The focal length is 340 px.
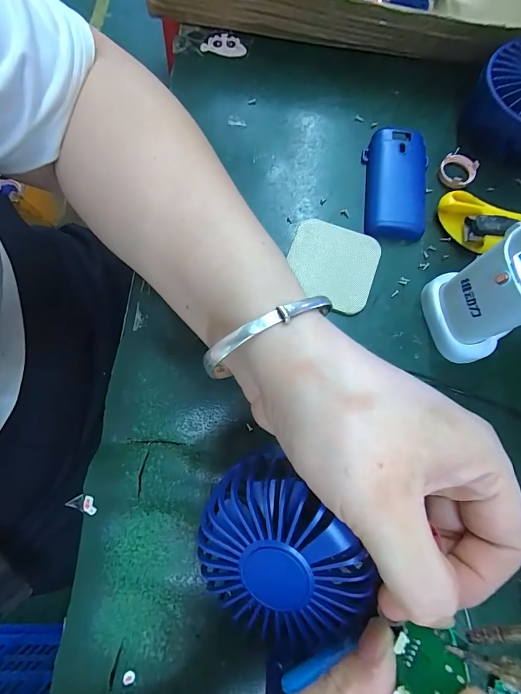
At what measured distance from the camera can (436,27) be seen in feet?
0.875

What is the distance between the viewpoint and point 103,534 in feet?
0.679

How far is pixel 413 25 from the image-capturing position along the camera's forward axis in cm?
26.8

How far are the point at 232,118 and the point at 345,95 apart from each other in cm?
10.3

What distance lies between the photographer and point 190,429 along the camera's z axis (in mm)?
223

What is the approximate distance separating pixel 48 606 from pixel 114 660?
2.937 ft

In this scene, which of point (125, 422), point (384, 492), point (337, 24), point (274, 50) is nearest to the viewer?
point (384, 492)

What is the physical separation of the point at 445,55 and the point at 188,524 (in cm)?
41.8

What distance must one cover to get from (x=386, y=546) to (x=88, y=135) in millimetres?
233

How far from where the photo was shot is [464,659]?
0.117 metres

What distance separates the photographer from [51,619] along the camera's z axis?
0.808m

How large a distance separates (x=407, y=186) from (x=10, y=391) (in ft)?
1.152

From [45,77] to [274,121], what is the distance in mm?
176

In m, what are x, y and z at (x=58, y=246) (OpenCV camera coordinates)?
(-0.229, -0.114, 0.386)

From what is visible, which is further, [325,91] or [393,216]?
[325,91]

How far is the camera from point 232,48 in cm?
30.6

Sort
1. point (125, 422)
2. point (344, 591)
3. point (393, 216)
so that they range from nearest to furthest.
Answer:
point (344, 591), point (125, 422), point (393, 216)

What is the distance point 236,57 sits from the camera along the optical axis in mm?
306

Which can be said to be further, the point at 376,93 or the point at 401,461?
the point at 376,93

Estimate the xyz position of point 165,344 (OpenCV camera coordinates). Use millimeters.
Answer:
(-66, -2, 237)

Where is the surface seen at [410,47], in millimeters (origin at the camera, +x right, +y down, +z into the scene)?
(128, -254, 289)

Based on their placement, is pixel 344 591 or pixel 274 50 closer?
pixel 344 591

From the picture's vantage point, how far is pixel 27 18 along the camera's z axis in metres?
0.161
